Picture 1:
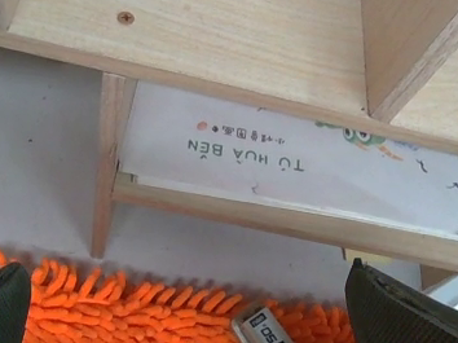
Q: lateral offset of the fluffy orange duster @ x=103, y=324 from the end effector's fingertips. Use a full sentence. Measured sideways from the fingers, the position of the fluffy orange duster @ x=103, y=324 is 6.7 centimeters left.
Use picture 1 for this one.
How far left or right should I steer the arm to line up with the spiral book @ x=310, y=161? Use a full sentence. The lateral offset of the spiral book @ x=310, y=161 from the gripper fingertips is 8.6 centimeters right.
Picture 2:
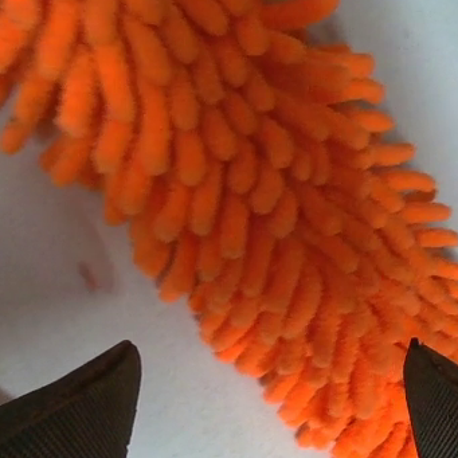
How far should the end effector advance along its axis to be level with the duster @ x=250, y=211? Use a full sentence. The fingertips would draw level with the duster @ x=250, y=211 after a forward move of 2.9 centimeters.
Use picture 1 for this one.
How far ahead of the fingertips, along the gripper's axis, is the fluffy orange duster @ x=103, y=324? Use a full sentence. Counting only the direction the gripper points, the fluffy orange duster @ x=103, y=324 is ahead of the jaw tips by 10.3 centimeters.
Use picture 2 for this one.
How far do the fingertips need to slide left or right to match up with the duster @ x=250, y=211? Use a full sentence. The left/right gap between the gripper fingers and the duster @ x=250, y=211 measures 0.5 centimeters left.
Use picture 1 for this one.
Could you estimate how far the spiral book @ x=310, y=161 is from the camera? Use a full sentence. Seen from the camera, the spiral book @ x=310, y=161 lies at a depth of 36.6 centimeters.
